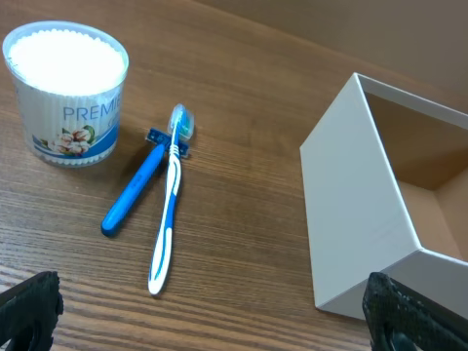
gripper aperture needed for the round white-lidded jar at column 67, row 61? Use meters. approximately 0.073 m
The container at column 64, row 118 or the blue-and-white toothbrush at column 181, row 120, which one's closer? the container
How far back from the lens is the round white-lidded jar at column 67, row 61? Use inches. approximately 8.6 in
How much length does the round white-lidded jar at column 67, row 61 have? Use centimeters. approximately 10.9 cm
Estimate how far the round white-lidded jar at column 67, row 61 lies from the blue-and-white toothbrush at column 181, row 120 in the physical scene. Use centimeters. approximately 11.5 cm
